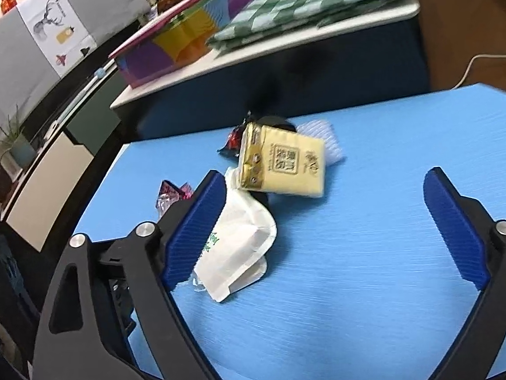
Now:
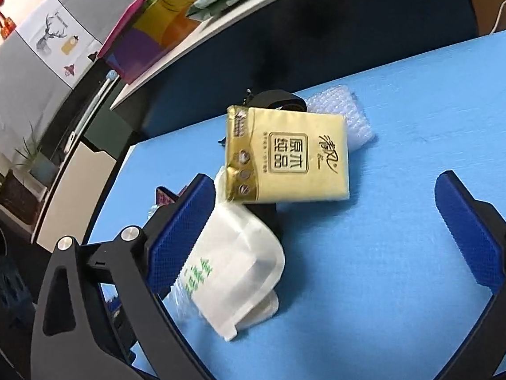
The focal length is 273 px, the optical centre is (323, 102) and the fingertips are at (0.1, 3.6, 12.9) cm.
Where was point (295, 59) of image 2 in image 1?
[286, 92]
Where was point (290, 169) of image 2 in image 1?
[286, 171]
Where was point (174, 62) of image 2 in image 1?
[186, 80]
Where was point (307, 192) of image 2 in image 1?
[296, 188]
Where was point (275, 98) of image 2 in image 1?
[276, 121]
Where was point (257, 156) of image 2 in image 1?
[265, 159]
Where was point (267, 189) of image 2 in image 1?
[269, 182]
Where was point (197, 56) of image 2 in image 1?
[209, 78]
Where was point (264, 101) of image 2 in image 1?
[269, 122]
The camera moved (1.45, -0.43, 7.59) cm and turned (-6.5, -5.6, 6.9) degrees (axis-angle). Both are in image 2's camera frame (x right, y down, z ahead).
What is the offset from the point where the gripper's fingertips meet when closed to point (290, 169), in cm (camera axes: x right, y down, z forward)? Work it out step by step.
Match in image 1: (286, 171)
Lens distortion: small
Corrected for the turn = (286, 171) rotated by (6.5, 5.6, -6.9) degrees = (320, 141)
Parallax in x = 320 - 290 = 30 px
Pixels from centre = 320 - 323 = -3 px
Depth = (focal length × move right - pixels from centre × move ahead) / parallax = (273 × 1.45 - (-3) × 7.59) / 30 = (395.85 - (-22.77)) / 30 = 418.62 / 30 = 14.0 cm
Right of the camera ≈ -1.7 cm
Down from the camera ≈ 3.6 cm
From the fingertips = (right, down, depth) - fingertips = (-1.7, 3.6, 14.0) - (0.1, 3.6, 12.9) = (-1.8, 0.0, 1.1) cm
Is that point where the fingertips would close? maybe
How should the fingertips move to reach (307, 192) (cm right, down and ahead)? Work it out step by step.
Match in image 1: (296, 188)
Lens distortion: small
Corrected for the turn = (296, 188) rotated by (6.5, 5.6, -6.9) degrees = (331, 156)
Parallax in y = 156 - 192 = -36 px
Pixels from centre = 156 - 102 = 54 px
Depth = (focal length × move down - pixels from centre × move ahead) / parallax = (273 × (-0.43) - 54 × 7.59) / (-36) = (-117.39 - 409.86) / (-36) = -527.25 / (-36) = 14.6 cm
Right of the camera ≈ -0.9 cm
Down from the camera ≈ 5.0 cm
From the fingertips = (right, down, depth) - fingertips = (-0.9, 5.0, 14.6) - (0.1, 3.6, 12.9) = (-1.0, 1.4, 1.7) cm
Is that point where the fingertips would close? maybe
